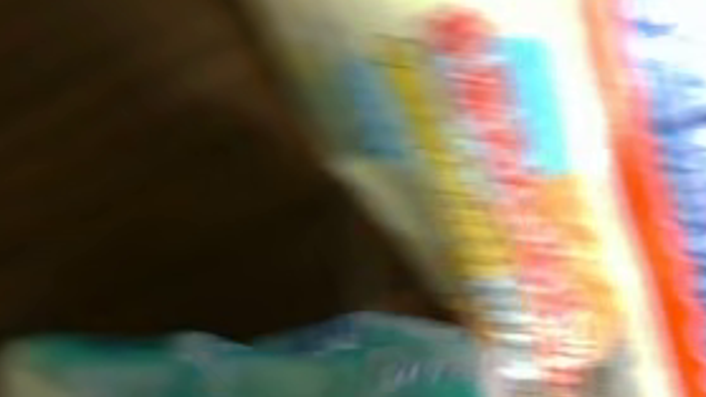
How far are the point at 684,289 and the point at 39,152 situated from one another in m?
0.10

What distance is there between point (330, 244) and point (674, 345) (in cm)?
6.0

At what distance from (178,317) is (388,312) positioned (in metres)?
0.04

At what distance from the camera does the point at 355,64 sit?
0.373 feet

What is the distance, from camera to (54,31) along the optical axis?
0.14 m

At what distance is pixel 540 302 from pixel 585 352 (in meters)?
0.01

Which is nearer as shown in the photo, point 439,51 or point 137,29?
point 439,51

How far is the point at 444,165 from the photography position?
0.361 ft

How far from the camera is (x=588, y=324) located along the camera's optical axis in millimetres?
119

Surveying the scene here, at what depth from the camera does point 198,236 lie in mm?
143

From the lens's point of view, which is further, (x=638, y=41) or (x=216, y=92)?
(x=216, y=92)

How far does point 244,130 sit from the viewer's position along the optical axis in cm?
14.6

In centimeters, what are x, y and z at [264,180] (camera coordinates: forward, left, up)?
(14.6, 1.6, 0.3)

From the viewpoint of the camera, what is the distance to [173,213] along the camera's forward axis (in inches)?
5.60

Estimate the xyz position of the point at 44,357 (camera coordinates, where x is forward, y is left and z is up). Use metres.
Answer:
(0.123, 0.047, -0.024)

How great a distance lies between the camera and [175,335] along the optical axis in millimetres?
140

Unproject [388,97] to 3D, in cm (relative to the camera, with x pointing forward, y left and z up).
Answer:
(11.2, -0.5, 1.3)

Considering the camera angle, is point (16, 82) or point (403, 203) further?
point (16, 82)

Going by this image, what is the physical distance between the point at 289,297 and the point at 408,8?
0.193 ft

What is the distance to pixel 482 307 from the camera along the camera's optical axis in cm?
11.7

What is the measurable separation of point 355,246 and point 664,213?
2.18 inches
